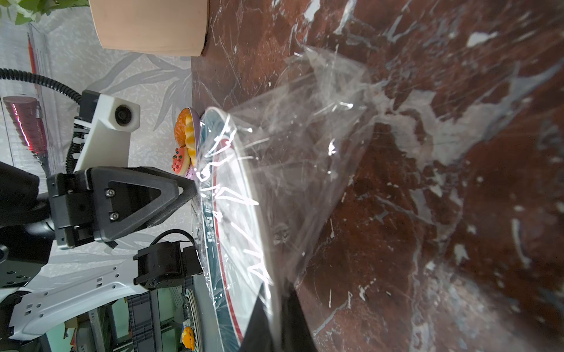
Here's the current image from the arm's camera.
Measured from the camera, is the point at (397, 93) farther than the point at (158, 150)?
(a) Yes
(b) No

b

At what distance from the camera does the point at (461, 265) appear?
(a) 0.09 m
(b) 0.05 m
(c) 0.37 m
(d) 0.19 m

a

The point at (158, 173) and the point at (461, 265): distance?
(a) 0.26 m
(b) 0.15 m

a

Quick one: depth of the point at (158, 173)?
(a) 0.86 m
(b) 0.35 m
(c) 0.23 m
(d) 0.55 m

c

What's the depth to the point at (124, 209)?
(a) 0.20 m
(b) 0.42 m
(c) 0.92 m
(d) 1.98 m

a

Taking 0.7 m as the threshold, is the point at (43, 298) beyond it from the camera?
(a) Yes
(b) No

b

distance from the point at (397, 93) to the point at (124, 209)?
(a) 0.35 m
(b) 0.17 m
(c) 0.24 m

c

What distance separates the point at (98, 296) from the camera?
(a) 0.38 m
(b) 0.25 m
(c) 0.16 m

a

